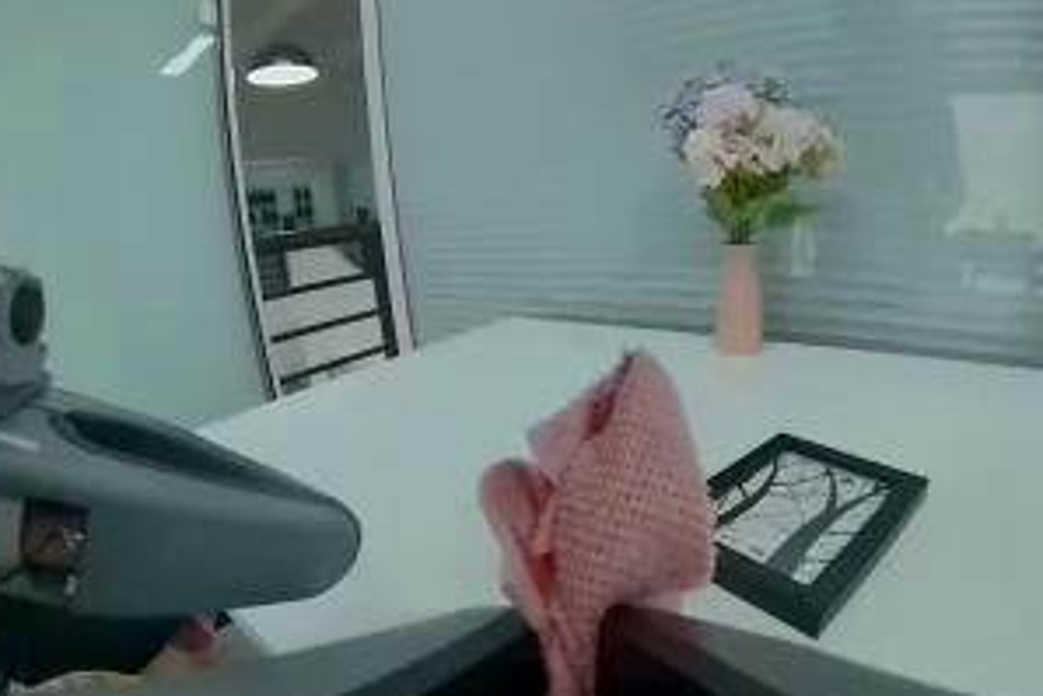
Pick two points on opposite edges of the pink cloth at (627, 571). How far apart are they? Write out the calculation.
Real size: about 4.3 cm
Edge pixels: (507, 597), (713, 553)
Apparent size = sqrt((713 - 507)^2 + (597 - 553)^2) = 211 px
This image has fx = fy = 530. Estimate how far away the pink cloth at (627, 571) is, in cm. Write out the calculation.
Depth = focal length * real size / apparent size = 530 * 4.3 / 211 = 10.8 cm
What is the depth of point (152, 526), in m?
0.10
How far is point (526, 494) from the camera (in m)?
0.11
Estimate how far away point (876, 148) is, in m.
0.53
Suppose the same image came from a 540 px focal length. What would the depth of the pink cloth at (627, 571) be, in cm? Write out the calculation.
Depth = focal length * real size / apparent size = 540 * 4.3 / 211 = 11.0 cm
